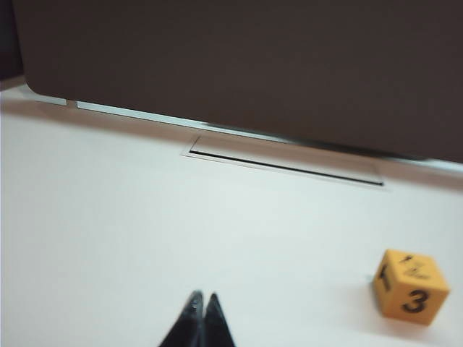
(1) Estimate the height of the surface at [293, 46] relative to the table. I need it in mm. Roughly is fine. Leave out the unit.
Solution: 212
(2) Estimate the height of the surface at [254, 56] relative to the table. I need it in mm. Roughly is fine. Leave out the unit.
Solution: 181
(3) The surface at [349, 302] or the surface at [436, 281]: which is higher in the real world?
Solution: surface at [436, 281]
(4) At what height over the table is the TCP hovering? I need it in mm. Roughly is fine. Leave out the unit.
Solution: 192
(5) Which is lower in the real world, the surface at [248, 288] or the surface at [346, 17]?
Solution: surface at [248, 288]
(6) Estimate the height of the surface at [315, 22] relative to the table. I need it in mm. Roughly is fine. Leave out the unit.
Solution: 257
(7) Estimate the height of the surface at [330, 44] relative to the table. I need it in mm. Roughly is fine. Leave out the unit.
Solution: 224
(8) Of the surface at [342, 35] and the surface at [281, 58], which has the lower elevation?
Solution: surface at [281, 58]
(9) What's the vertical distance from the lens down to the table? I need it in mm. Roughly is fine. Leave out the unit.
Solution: 270
